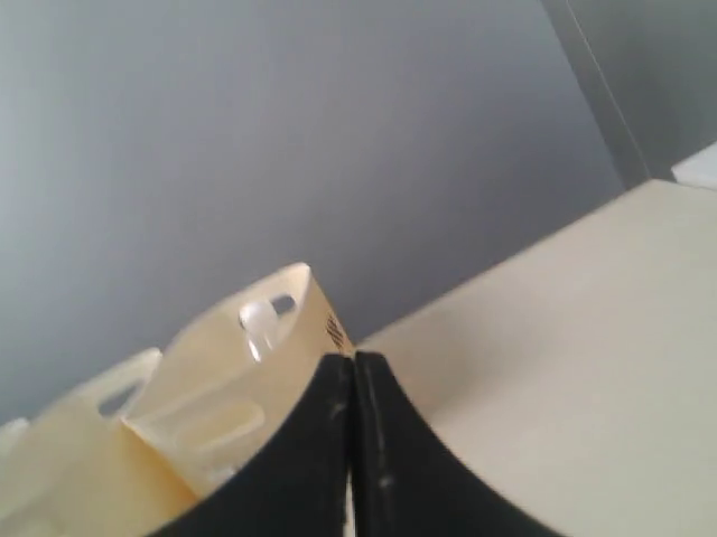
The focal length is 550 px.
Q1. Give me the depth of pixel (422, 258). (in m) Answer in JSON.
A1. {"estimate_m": 1.018}

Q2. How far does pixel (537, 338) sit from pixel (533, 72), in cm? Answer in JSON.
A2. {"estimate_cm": 58.7}

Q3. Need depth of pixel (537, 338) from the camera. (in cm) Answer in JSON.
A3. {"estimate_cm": 52.3}

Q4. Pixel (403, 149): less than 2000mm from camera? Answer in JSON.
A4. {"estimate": true}

